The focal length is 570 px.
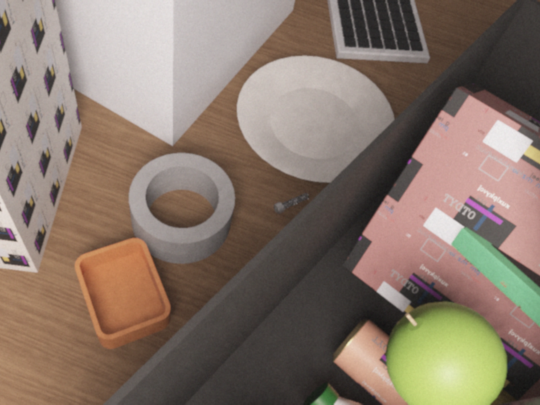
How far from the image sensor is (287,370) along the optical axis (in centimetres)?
56.2

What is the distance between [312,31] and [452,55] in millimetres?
203

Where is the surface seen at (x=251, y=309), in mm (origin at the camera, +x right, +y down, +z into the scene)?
(-16, 89, 476)

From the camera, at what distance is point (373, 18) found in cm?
82.6

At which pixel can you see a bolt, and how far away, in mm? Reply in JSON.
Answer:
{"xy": [289, 202], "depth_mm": 655}

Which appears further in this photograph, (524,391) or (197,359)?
(524,391)

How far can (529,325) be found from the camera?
474 mm

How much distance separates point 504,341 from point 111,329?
0.36 metres

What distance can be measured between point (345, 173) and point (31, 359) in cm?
34.6

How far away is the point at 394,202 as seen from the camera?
1.672 ft

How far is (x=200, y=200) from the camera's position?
2.131ft

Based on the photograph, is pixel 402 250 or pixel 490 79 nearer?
pixel 402 250

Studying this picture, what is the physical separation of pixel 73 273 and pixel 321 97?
38.0 centimetres

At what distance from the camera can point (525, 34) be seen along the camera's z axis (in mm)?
587

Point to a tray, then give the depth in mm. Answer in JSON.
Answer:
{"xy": [123, 292], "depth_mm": 577}

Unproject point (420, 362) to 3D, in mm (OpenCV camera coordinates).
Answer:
(99, 105, 382)

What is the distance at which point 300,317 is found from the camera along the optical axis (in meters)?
0.59

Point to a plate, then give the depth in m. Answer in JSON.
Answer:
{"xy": [311, 115], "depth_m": 0.733}

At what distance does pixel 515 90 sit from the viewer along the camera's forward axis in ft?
2.08
